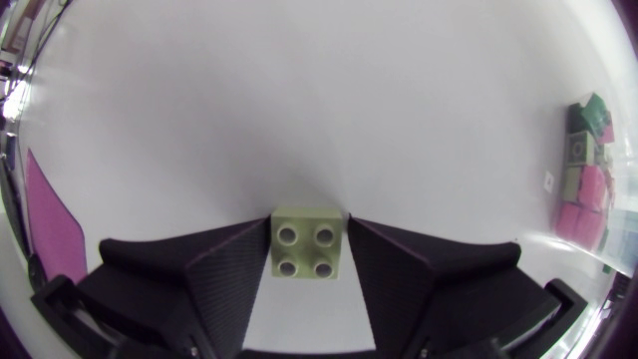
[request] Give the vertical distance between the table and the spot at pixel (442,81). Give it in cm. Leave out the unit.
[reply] 0.0
